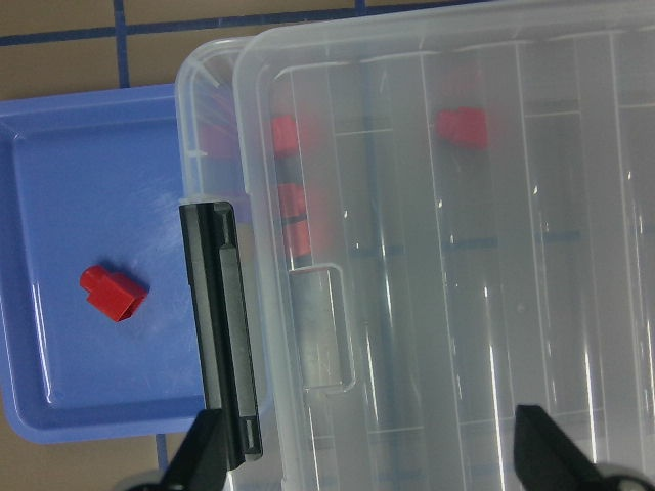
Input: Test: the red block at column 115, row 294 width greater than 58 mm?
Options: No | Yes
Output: No
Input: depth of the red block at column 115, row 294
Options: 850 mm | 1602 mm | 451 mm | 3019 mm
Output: 451 mm
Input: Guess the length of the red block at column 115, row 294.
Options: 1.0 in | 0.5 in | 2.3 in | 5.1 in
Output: 2.3 in
